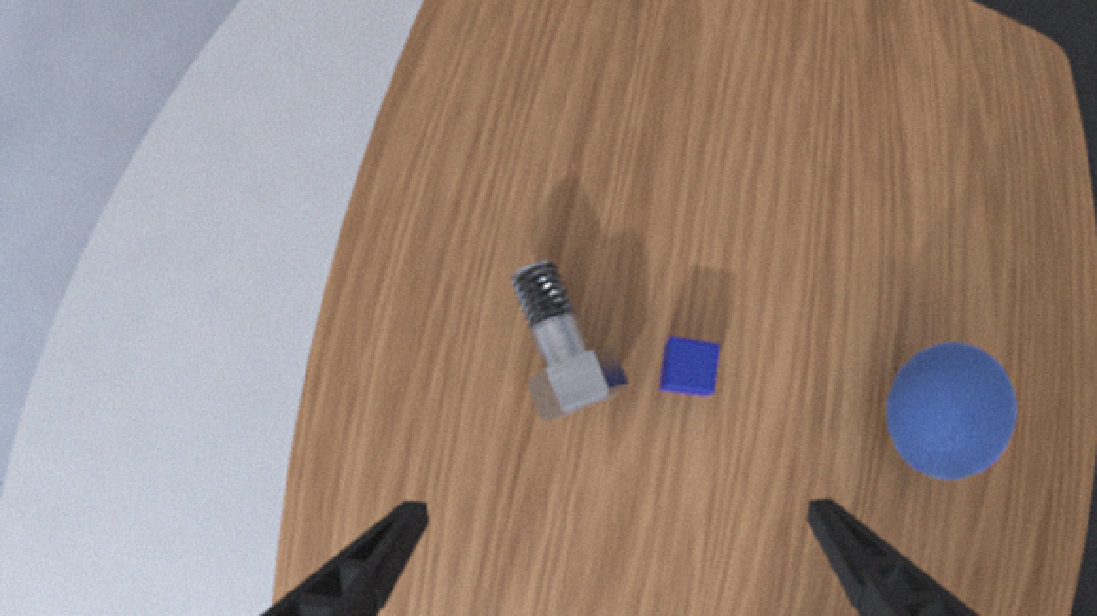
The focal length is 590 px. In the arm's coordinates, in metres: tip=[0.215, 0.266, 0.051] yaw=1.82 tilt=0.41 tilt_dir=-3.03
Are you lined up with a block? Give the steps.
Block: pixel (689, 367)
Going straight down, the gripper lands at: (602, 479)
Error right in the picture ~ 0.033 m
Error up in the picture ~ 0.043 m
Picture right, in the arm's axes = (cos(yaw), sin(yaw)) = (cos(1.82), sin(1.82)) = (-0.247, 0.969)
Picture up, in the arm's axes = (-sin(yaw), cos(yaw)) = (-0.969, -0.247)
Move = error right * picture right + error up * picture up = 0.033 * (-0.247, 0.969) + 0.043 * (-0.969, -0.247) = (-0.050, 0.021) m
New position = tip + move = (0.215, 0.266) + (-0.050, 0.021) = (0.165, 0.287) m
Length of the move = sqrt((-0.050)**2 + 0.021**2) = 0.054 m
Lined up (within 0.02 m)? 0.054 >= 0.02, so no
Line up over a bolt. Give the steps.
Bolt: pixel (562, 346)
Going straight down, the gripper lands at: (602, 479)
Error right in the picture ~ -0.015 m
Error up in the picture ~ 0.050 m
Picture right, in the arm's axes = (cos(yaw), sin(yaw)) = (cos(1.82), sin(1.82)) = (-0.247, 0.969)
Picture up, in the arm's axes = (-sin(yaw), cos(yaw)) = (-0.969, -0.247)
Move = error right * picture right + error up * picture up = -0.015 * (-0.247, 0.969) + 0.050 * (-0.969, -0.247) = (-0.045, -0.027) m
New position = tip + move = (0.215, 0.266) + (-0.045, -0.027) = (0.170, 0.239) m
Length of the move = sqrt((-0.045)**2 + (-0.027)**2) = 0.052 m
Already lined up (within 0.02 m)? 0.052 >= 0.02, so no
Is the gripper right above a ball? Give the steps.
Ball: pixel (952, 410)
Going straight down, the gripper lands at: (602, 479)
Error right in the picture ~ 0.126 m
Error up in the picture ~ 0.023 m
Picture right, in the arm's axes = (cos(yaw), sin(yaw)) = (cos(1.82), sin(1.82)) = (-0.247, 0.969)
Picture up, in the arm's axes = (-sin(yaw), cos(yaw)) = (-0.969, -0.247)
Move = error right * picture right + error up * picture up = 0.126 * (-0.247, 0.969) + 0.023 * (-0.969, -0.247) = (-0.053, 0.116) m
New position = tip + move = (0.215, 0.266) + (-0.053, 0.116) = (0.162, 0.382) m
Length of the move = sqrt((-0.053)**2 + 0.116**2) = 0.128 m
Lined up (within 0.02 m)? 0.128 >= 0.02, so no
